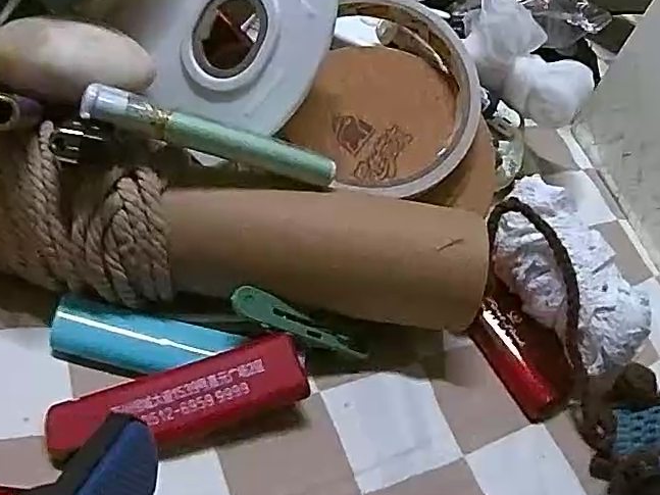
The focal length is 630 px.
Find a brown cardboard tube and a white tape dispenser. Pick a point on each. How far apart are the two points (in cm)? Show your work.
Brown cardboard tube: pixel (356, 255), depth ≈ 18.4 cm
White tape dispenser: pixel (238, 11), depth ≈ 19.5 cm
Gap across the image ≈ 9.1 cm
Depth gap = 19.5 - 18.4 = 1.1 cm
Distance = sqrt(gap across the image^2 + depth gap^2) = sqrt(9.1^2 + 1.1^2) = 9.2 cm
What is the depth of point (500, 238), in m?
0.236
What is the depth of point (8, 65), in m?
0.159
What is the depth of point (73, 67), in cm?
16.2
